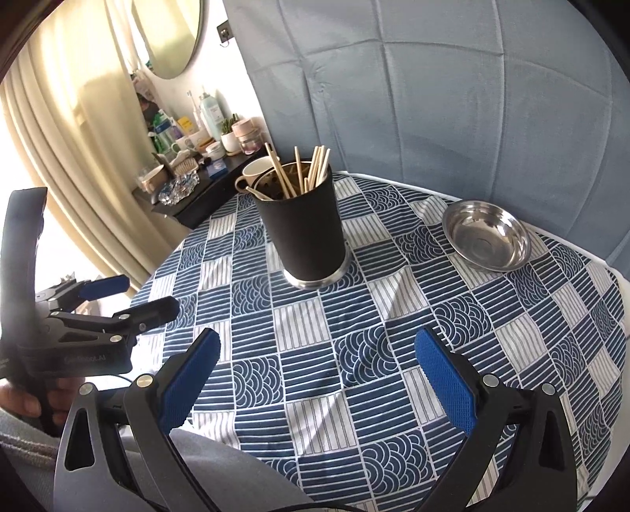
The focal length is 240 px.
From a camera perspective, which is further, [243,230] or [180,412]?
[243,230]

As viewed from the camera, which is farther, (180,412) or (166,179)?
(166,179)

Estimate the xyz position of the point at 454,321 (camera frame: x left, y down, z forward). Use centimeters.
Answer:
(-19.2, 8.2, 28.6)

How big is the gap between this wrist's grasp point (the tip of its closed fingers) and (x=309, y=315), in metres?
0.222

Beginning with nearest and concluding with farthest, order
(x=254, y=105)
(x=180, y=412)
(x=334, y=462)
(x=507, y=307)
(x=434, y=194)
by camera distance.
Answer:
(x=180, y=412), (x=334, y=462), (x=507, y=307), (x=434, y=194), (x=254, y=105)

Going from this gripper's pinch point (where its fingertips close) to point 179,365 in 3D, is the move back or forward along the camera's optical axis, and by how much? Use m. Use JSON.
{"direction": "back", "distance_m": 0.051}

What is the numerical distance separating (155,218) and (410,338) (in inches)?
46.06

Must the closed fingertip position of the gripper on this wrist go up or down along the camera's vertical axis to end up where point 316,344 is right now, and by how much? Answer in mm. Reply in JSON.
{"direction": "down", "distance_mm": 76}

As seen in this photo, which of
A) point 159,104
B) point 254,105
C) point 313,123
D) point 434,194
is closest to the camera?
point 434,194

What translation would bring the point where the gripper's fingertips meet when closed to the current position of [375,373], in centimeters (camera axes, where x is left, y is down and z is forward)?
(-7.4, 10.2, 14.3)

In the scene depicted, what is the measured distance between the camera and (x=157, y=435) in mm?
44

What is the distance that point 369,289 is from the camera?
0.354 meters

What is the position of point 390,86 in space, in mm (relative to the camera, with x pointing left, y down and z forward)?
(-136, -315, 338)

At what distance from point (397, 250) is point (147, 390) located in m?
0.389

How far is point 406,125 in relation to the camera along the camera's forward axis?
383 mm

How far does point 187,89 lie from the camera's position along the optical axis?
63.9 centimetres

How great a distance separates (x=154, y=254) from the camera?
1001mm

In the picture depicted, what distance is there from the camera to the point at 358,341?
303mm

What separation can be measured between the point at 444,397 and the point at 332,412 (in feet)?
0.709

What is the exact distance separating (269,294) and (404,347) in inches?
8.80

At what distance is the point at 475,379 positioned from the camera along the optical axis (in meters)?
0.067

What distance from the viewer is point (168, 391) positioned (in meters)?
0.064

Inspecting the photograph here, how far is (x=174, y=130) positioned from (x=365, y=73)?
794 millimetres

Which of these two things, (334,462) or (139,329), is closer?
(139,329)

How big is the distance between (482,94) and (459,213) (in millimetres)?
220

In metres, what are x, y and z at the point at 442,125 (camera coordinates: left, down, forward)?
(-0.226, -0.241, 0.337)

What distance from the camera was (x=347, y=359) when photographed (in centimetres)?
29.2
